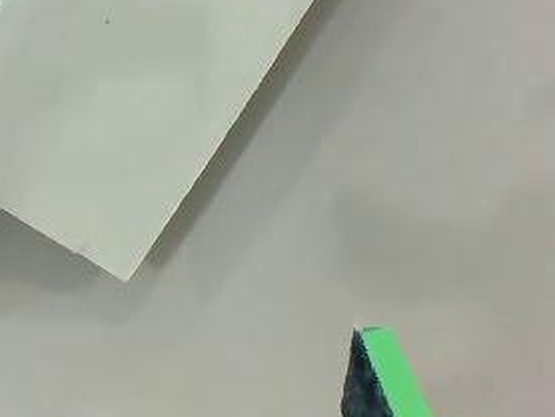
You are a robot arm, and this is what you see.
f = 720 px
how far pixel (178, 4) from pixel (164, 304)
(A) 16 cm
(B) 34 cm
(A) 16 cm
From where this photo was taken, how far away is pixel (294, 278)?
(A) 69 cm
(B) 39 cm
(B) 39 cm
More than 20 cm between the camera and pixel (164, 304)?
(A) Yes
(B) No
(A) Yes
Measured from the camera, is pixel (236, 198) farther than pixel (178, 4)?
(A) Yes
(B) No
(A) Yes
Quick check: how far is pixel (168, 238) from pixel (132, 152)?
(A) 4 cm
(B) 7 cm
(B) 7 cm
Range to pixel (132, 152)?
(A) 35 cm
(B) 76 cm
(A) 35 cm
i need the depth for pixel (110, 410)
(A) 38 cm
(B) 14 cm
(C) 23 cm
(D) 63 cm
(A) 38 cm
So how far away from us is pixel (168, 238) in this picture?
(A) 7 cm
(B) 22 cm
(C) 39 cm
(D) 12 cm
(C) 39 cm
